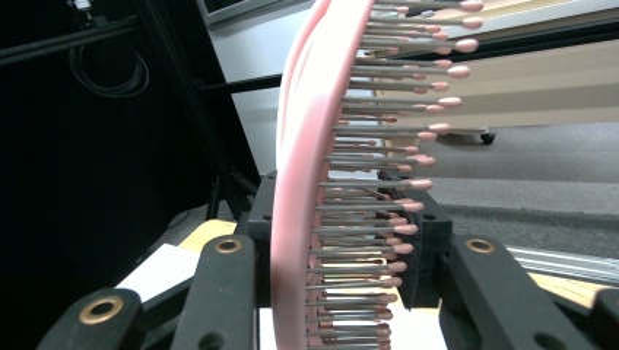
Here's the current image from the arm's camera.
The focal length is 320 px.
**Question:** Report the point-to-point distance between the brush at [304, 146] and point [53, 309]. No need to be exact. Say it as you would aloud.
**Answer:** one hundred forty-three centimetres

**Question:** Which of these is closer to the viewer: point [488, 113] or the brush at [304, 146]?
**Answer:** the brush at [304, 146]

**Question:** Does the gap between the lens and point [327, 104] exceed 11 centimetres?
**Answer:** no

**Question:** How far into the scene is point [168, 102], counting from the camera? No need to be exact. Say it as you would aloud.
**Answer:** one hundred forty-two centimetres

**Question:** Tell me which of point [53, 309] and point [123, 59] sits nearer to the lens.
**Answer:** point [53, 309]

